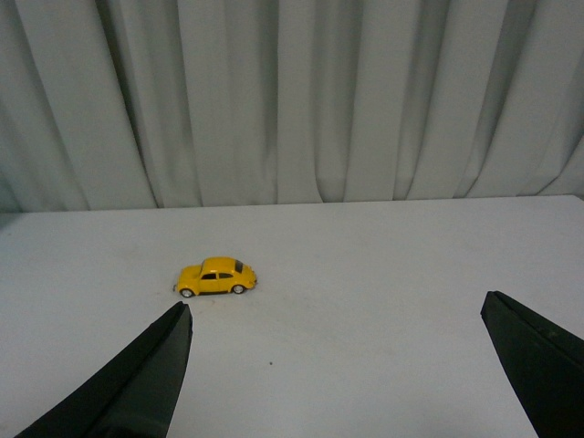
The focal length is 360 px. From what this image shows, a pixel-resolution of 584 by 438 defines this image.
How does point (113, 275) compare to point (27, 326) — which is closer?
point (27, 326)

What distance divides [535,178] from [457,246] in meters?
0.237

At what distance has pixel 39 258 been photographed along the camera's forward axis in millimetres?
586

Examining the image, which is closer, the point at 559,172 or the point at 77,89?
the point at 77,89

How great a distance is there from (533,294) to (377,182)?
0.964 ft

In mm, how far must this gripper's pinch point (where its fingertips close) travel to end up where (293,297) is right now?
396

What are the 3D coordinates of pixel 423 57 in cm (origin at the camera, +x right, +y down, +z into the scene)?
(20.4, -25.9, 56.1)

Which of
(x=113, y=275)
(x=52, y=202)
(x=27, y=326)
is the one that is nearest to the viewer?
(x=27, y=326)

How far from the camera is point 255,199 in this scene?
2.183ft

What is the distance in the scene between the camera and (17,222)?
692 mm

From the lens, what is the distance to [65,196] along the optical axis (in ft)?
2.146

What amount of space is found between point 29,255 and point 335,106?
560 millimetres

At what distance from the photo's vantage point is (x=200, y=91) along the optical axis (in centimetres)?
55.1

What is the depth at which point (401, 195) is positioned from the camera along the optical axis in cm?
68.7

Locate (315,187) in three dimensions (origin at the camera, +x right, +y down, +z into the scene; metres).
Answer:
(0.041, -0.064, 0.651)

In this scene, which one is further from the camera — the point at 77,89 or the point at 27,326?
the point at 77,89

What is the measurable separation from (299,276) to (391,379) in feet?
0.647

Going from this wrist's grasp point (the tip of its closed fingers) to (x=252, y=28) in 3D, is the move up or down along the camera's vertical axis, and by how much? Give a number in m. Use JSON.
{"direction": "up", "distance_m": 0.301}

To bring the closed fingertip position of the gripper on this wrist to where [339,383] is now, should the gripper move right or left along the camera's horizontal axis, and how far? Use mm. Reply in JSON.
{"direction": "right", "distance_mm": 41}

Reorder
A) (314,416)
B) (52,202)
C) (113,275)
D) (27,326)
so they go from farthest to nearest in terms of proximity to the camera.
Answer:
(52,202)
(113,275)
(27,326)
(314,416)

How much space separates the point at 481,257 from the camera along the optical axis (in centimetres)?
56.8

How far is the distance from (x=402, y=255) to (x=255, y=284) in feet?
0.780

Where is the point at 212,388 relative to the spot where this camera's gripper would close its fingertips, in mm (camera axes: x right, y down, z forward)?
(-91, 148, 272)

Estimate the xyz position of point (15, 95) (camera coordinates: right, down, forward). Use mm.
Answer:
(-427, -197, 554)

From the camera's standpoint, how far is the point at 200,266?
0.481m

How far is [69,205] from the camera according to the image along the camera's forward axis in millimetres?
665

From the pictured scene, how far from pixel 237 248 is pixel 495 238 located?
0.439m
